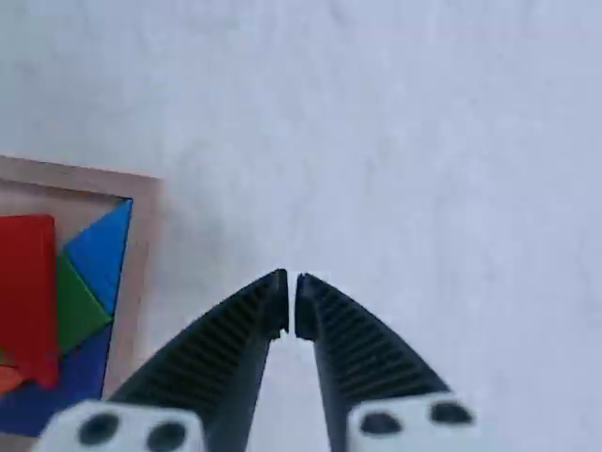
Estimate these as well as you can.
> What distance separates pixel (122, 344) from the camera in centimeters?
Around 17.2 cm.
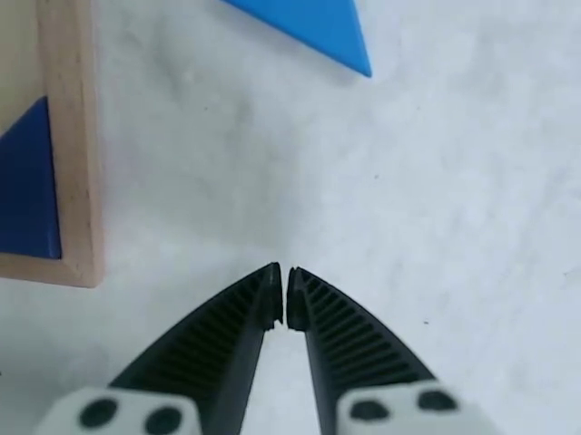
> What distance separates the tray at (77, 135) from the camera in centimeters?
Around 11.3 cm.
